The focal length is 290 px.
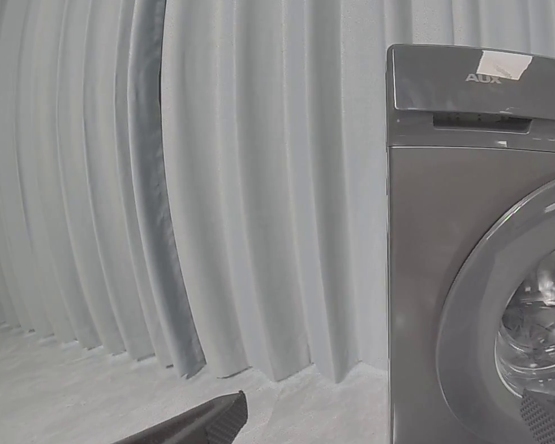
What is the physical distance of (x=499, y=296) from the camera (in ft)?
0.913

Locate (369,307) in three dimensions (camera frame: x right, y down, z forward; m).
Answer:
(0.276, 0.266, 0.854)

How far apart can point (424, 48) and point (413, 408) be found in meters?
0.507

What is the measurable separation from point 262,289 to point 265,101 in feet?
1.750

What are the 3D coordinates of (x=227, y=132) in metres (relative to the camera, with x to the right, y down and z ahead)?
(-0.147, -0.248, 0.843)

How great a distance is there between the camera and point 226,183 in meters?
0.887

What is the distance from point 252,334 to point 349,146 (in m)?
0.673

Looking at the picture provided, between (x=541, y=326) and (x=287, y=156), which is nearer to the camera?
(x=541, y=326)

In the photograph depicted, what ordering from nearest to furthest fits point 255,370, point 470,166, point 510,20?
1. point 470,166
2. point 510,20
3. point 255,370

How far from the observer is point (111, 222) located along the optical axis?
1.060 metres

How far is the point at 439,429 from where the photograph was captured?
0.360 metres

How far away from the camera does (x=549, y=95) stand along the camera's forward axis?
22.9 cm

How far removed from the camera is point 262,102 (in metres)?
0.811

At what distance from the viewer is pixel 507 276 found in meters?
0.277

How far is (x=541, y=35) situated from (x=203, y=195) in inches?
42.40

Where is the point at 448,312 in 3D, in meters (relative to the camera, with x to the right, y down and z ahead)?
(0.199, 0.108, 0.297)

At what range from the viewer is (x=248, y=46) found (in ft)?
2.521

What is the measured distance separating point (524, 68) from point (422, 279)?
11.53 inches

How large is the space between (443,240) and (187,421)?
0.327 meters

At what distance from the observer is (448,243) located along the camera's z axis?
0.310 meters

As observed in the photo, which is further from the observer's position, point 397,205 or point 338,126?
point 338,126

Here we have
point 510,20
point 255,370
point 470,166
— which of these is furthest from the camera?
point 255,370
